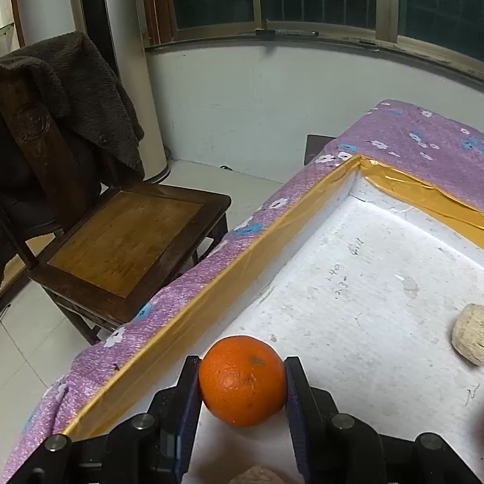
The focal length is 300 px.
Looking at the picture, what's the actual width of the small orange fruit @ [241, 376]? 30 mm
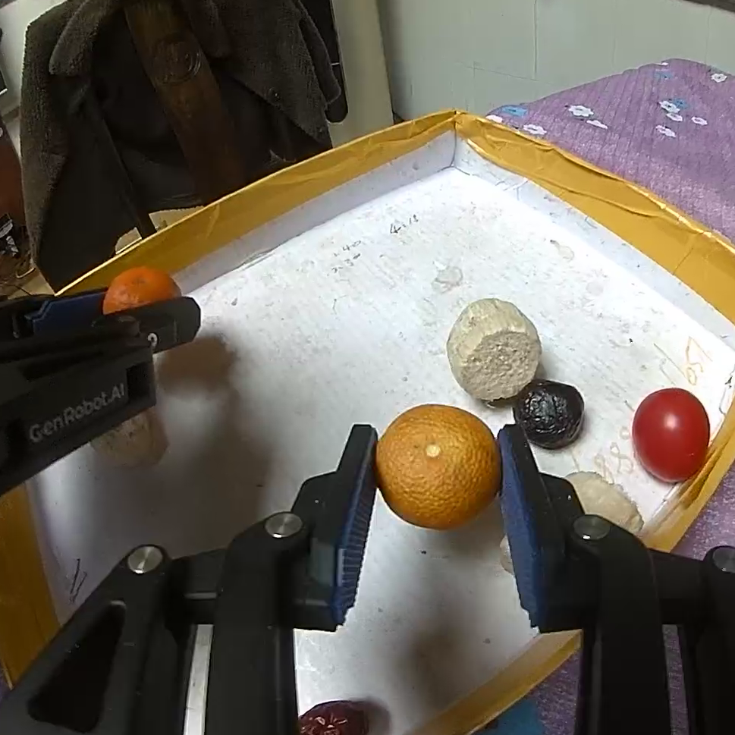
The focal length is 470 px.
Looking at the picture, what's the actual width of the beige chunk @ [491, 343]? 31 mm
